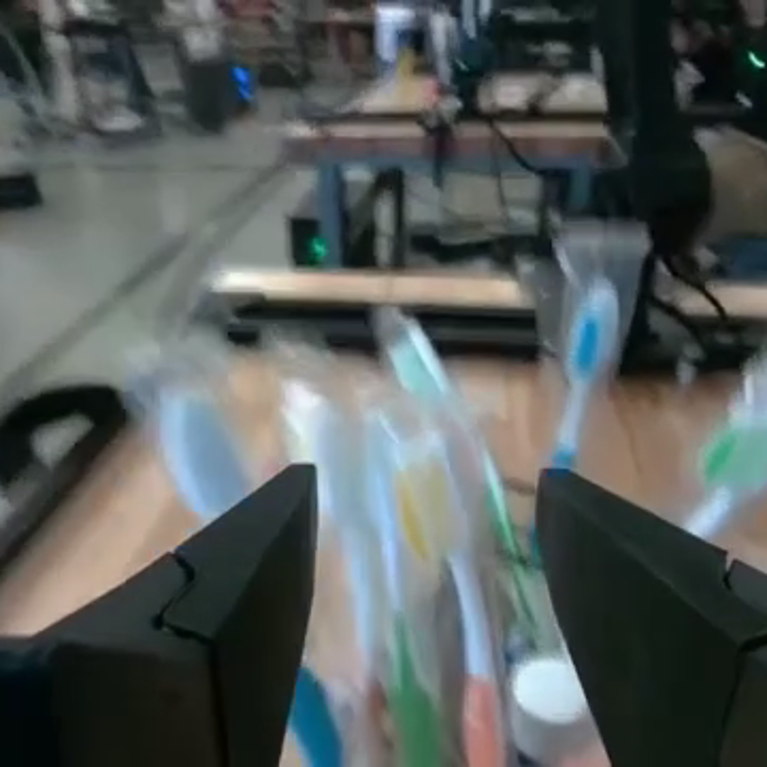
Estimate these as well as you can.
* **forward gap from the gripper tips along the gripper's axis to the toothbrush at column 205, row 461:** 4cm
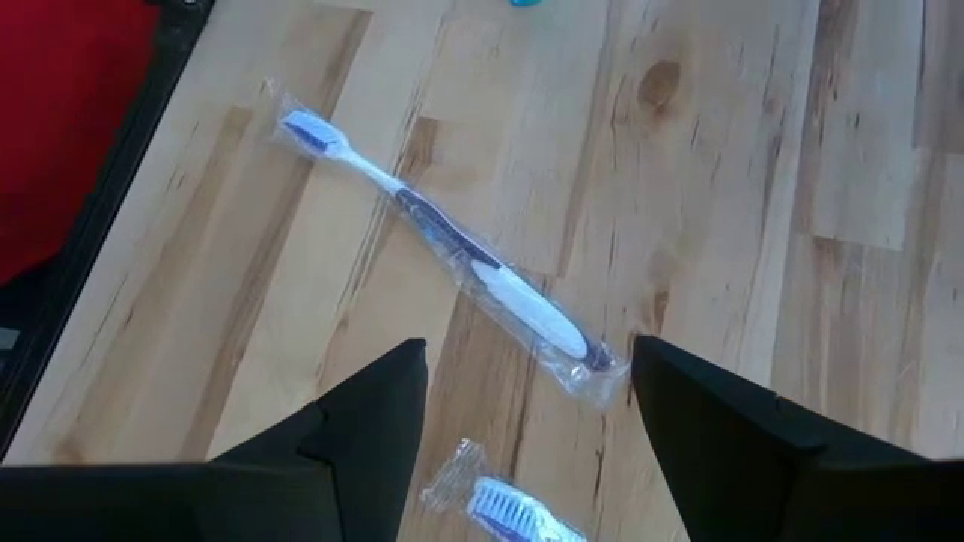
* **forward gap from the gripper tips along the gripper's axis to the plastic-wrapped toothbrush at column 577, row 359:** 8cm
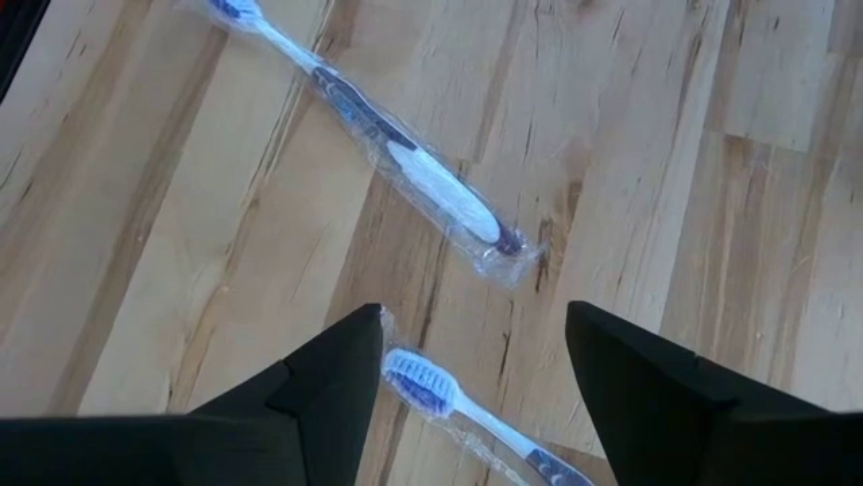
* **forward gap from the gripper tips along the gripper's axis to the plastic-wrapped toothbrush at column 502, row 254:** 7cm
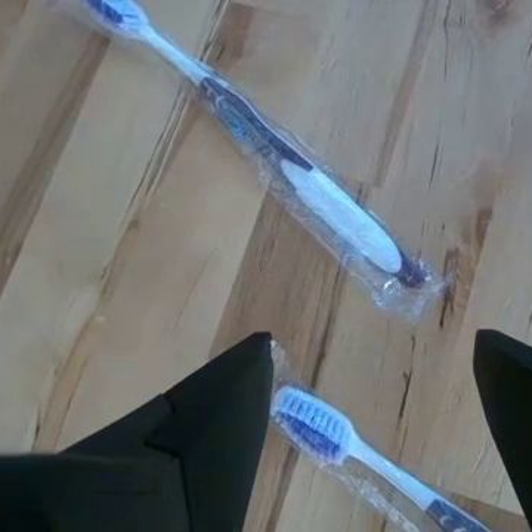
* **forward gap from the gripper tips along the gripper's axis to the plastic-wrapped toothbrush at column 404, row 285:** 7cm
